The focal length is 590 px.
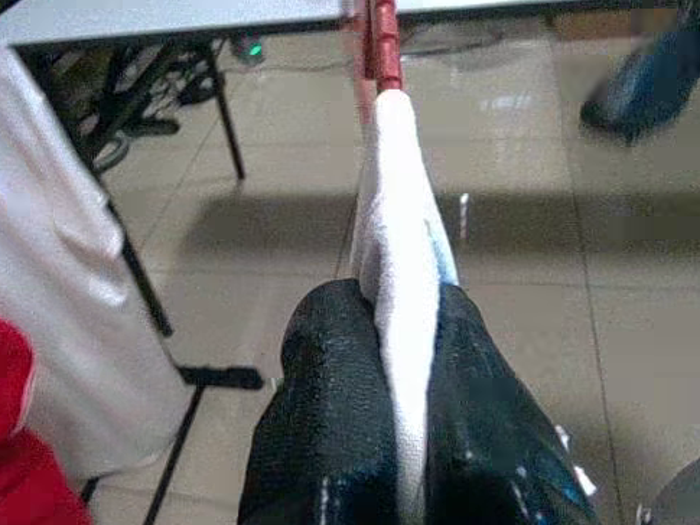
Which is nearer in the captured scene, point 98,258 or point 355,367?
point 355,367

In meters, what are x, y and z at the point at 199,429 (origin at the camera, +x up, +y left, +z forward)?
(-0.320, 0.288, 1.114)

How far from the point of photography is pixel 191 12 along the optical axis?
0.782m

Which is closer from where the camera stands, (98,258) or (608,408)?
(98,258)

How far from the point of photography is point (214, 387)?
1.174 meters

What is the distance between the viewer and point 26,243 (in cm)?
73.5

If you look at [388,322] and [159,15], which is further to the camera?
[159,15]

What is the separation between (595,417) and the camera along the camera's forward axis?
1.058 metres

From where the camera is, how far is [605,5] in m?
0.662

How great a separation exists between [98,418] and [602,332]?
96.3 centimetres

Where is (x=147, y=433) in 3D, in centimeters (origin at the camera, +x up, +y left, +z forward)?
(-31.1, 36.7, 105.3)

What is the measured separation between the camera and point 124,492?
104.1 cm

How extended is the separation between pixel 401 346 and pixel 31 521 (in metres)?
0.833

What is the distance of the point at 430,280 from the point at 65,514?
86.6 cm

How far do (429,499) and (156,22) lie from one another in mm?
832

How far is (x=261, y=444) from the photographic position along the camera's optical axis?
63mm

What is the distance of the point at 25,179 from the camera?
69.4cm

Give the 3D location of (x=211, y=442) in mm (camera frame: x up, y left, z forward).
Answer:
(-338, 261, 1093)

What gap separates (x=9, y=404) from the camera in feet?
1.973

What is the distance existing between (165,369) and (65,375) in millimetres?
174

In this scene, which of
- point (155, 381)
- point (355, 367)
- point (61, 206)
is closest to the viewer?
point (355, 367)

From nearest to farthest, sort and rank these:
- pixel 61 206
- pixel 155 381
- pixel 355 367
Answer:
pixel 355 367 → pixel 61 206 → pixel 155 381

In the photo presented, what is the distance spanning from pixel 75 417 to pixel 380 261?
3.282ft
